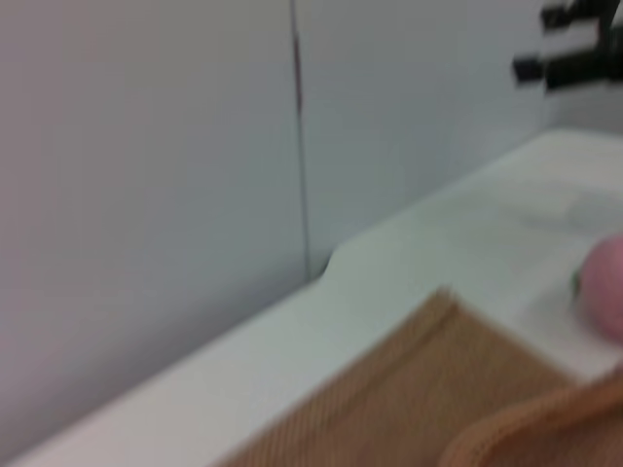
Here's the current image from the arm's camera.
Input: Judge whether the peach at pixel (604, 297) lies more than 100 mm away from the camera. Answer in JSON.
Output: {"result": true}
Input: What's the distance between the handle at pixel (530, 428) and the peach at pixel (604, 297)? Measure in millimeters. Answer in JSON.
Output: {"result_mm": 101}
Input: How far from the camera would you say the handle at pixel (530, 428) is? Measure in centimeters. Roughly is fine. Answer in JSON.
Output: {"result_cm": 28}
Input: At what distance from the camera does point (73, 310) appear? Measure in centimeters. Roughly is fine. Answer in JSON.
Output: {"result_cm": 33}
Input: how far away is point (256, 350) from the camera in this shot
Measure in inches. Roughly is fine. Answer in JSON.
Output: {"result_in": 14}
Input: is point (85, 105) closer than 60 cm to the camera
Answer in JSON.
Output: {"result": true}
